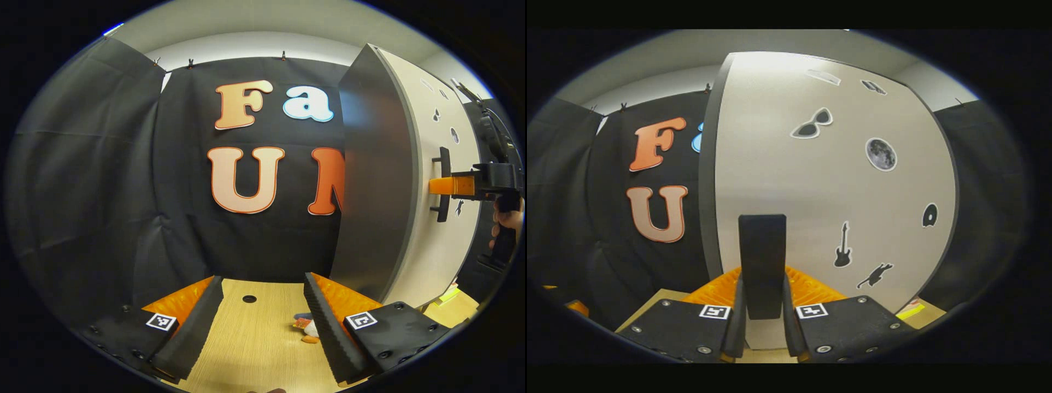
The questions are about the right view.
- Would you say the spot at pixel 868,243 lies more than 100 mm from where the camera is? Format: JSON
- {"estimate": true}
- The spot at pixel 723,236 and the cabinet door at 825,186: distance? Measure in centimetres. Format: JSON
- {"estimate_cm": 11.5}
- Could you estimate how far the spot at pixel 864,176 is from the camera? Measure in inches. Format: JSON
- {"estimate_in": 6.7}
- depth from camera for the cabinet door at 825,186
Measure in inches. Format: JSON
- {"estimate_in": 6.4}
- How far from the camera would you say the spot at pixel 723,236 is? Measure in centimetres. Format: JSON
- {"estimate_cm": 14.6}
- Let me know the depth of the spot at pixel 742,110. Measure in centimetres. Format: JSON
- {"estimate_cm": 14.9}
